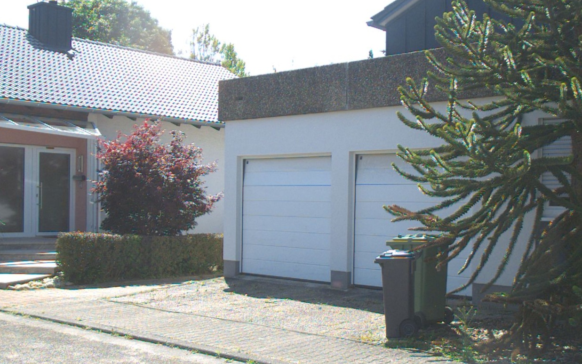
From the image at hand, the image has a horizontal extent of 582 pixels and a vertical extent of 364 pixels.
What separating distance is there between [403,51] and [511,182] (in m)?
6.05

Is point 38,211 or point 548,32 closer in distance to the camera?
point 548,32

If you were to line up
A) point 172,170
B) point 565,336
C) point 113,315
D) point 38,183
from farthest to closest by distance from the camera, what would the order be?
point 38,183 → point 172,170 → point 113,315 → point 565,336

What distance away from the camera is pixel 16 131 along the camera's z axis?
17856mm

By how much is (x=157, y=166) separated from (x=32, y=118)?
3.33 metres

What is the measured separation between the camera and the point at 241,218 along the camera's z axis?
14.4 meters

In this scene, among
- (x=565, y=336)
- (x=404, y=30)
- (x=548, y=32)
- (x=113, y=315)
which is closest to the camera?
(x=565, y=336)

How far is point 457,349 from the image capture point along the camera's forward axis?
814 cm

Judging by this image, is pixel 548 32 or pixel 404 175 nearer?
pixel 548 32

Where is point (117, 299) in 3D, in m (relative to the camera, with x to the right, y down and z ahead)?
(-2.74, 1.77, 12.00)

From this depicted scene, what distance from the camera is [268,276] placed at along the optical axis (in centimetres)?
1393

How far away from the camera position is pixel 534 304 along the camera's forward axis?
24.0ft

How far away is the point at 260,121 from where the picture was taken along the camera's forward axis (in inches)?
548

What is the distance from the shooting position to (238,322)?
9.69 m

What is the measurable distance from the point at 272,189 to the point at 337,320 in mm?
4638

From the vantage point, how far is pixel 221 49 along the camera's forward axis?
2266 inches

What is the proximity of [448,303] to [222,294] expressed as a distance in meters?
4.16

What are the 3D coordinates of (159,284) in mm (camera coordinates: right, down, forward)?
(-2591, 1933, 14981)

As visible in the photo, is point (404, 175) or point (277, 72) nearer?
point (404, 175)

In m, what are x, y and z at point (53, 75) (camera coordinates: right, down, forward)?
(-6.24, -2.67, 20.15)

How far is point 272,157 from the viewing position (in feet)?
45.7

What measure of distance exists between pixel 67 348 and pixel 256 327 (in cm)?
228

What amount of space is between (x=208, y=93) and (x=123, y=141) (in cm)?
510
